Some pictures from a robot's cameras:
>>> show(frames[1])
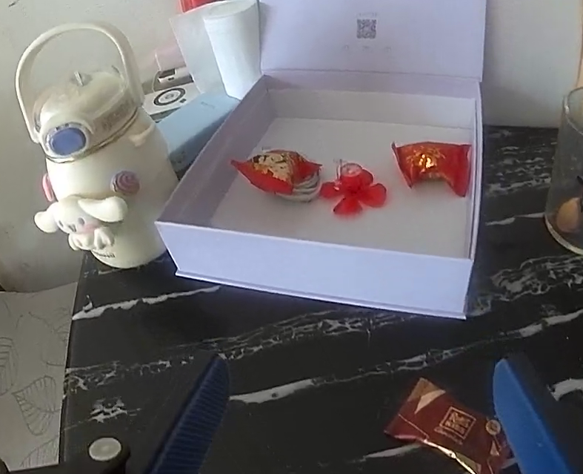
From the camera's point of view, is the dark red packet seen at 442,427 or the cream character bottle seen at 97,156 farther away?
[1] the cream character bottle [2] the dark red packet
1

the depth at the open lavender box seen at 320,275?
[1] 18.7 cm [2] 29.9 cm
2

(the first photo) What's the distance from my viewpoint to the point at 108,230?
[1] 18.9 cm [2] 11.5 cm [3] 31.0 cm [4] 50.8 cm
3

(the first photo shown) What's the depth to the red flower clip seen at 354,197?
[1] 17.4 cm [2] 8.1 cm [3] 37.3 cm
3

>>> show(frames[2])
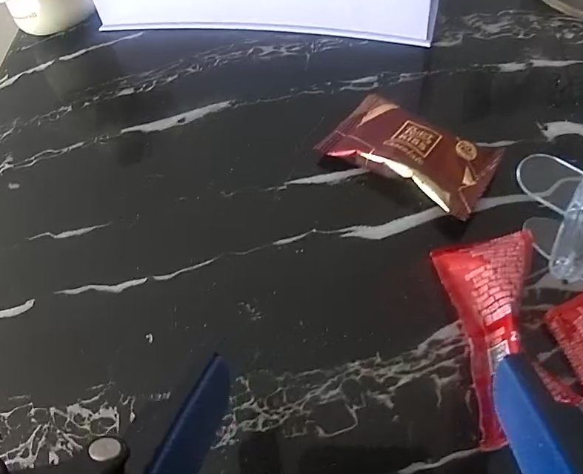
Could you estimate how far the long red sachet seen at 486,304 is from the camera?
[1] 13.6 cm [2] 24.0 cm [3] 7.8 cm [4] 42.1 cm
1

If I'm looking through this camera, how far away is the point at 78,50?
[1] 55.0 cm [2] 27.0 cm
2

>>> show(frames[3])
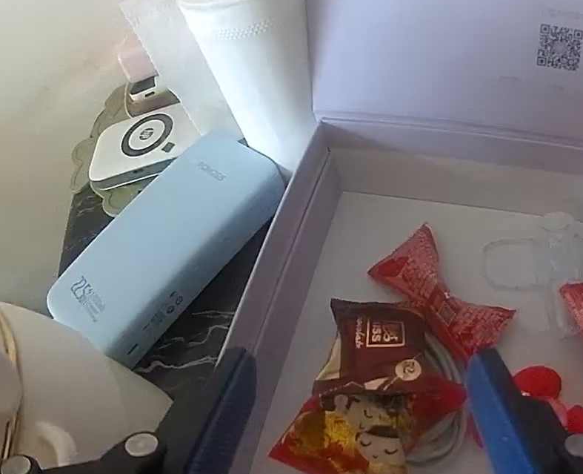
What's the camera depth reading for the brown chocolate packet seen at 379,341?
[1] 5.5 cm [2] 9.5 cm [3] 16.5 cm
3

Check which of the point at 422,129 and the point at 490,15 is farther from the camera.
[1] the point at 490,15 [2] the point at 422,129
2

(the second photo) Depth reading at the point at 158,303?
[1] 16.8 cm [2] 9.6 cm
1

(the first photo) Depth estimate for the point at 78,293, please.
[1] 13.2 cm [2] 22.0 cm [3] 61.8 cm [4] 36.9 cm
4

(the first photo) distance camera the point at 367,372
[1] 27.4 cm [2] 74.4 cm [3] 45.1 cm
1

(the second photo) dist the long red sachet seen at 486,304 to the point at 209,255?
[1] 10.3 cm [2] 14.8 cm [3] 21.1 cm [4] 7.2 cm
1

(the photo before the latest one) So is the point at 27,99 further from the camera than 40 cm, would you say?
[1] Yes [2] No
2

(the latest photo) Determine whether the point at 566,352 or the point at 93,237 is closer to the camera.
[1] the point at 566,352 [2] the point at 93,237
1

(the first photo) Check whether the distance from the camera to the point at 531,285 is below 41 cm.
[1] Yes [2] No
1

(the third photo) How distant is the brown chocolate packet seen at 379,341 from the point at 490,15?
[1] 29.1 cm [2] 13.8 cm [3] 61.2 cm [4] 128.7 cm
2

